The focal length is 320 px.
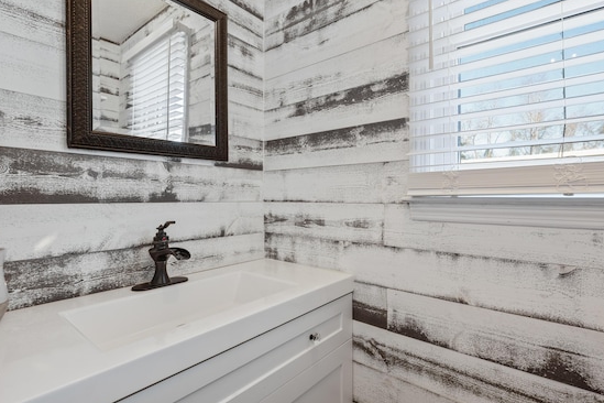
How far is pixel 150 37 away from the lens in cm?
123

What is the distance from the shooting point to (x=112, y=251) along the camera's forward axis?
113cm

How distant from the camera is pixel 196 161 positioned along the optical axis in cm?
135

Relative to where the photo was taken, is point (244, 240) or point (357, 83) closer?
point (357, 83)

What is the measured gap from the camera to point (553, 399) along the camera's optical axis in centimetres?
85

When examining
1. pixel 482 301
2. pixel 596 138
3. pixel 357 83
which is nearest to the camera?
pixel 596 138

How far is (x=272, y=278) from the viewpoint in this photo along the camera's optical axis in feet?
4.11

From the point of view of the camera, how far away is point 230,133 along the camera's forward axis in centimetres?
148

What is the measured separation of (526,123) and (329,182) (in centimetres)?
73

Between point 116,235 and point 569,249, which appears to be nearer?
point 569,249

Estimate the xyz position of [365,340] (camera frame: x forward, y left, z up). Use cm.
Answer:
(127, -26, -55)

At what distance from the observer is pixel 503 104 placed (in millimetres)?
965

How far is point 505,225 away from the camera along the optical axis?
3.06ft

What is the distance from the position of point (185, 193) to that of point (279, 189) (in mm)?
441

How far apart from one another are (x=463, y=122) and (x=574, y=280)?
21.9 inches

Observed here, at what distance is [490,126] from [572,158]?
0.25 metres

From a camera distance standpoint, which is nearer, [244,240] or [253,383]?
[253,383]

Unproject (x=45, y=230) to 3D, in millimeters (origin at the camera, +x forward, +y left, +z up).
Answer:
(1000, 750, -86)

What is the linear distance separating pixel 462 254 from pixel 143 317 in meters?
1.06

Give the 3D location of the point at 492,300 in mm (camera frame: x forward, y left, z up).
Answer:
(964, -590, -305)

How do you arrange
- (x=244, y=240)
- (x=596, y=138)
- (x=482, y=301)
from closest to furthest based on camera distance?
(x=596, y=138), (x=482, y=301), (x=244, y=240)

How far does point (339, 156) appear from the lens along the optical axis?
1.34 meters

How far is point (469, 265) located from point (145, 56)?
4.36 feet
